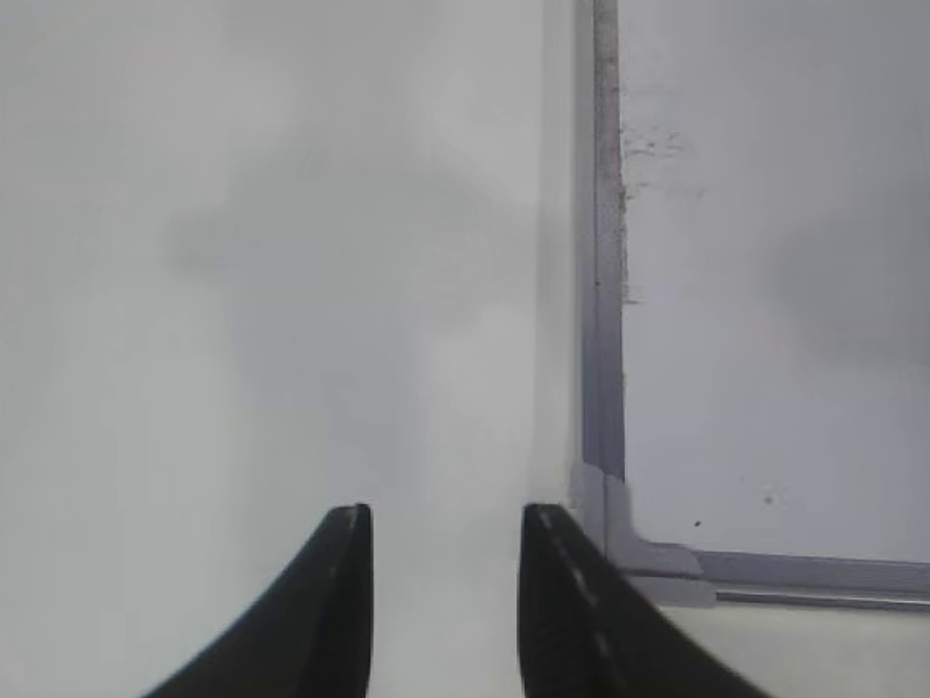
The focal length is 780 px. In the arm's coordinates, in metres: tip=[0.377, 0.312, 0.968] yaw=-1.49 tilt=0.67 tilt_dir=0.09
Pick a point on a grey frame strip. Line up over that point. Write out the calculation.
Grey frame strip: at (670, 573)
Where the gripper would land: (442, 594)
Gap right in the picture ≈ 0.081 m
Gap up in the picture ≈ 0.008 m
Picture right, in the arm's axes = (cos(yaw), sin(yaw)) = (cos(-1.49), sin(-1.49)) = (0.081, -0.997)
Picture up, in the arm's axes = (-sin(yaw), cos(yaw)) = (0.997, 0.081)
Move = gap right × picture right + gap up × picture up = 0.081 × (0.081, -0.997) + 0.008 × (0.997, 0.081) = (0.015, -0.080) m
Target = tip + move = (0.377, 0.312) + (0.015, -0.080) = (0.392, 0.232) m
Length of the move = √(0.015² + (-0.080)²) = 0.081 m
Already lined up (within 0.02 m)? 0.081 ≥ 0.02, so no
